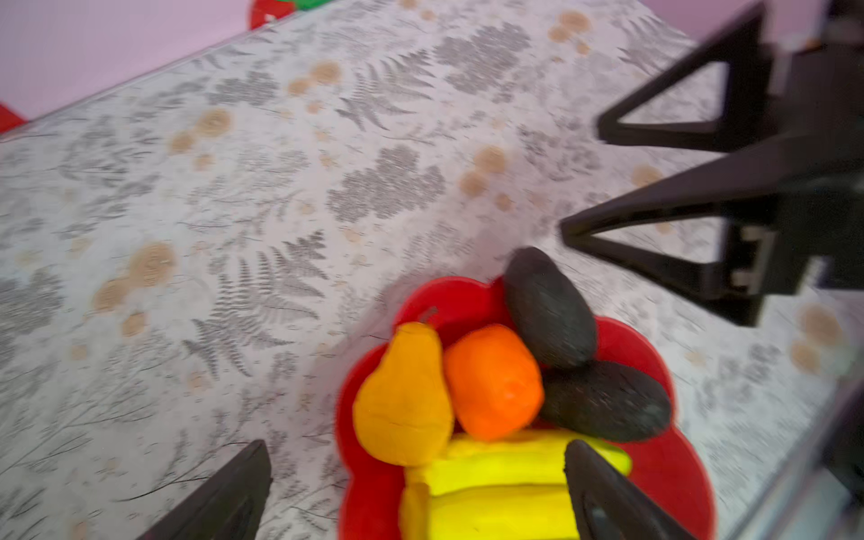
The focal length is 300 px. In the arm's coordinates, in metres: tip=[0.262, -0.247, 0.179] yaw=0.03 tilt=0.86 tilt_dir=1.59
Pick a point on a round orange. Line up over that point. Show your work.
Round orange: at (494, 380)
Going straight down, the gripper lands at: (417, 432)
Error right in the picture: about 0.053 m
Error up in the picture: about 0.029 m
Picture right, in the arm's axes = (cos(yaw), sin(yaw)) = (cos(0.03), sin(0.03)) = (1.000, 0.030)
Picture up, in the arm's axes = (-sin(yaw), cos(yaw)) = (-0.030, 1.000)
Move = error right * picture right + error up * picture up = 0.053 * (1.000, 0.030) + 0.029 * (-0.030, 1.000) = (0.052, 0.031) m
Goal = tip + move = (0.262, -0.247) + (0.052, 0.031) = (0.314, -0.216) m
Length of the move = sqrt(0.052^2 + 0.031^2) = 0.061 m
Lined up before moving (within 0.02 m)? 0.061 >= 0.02, so no
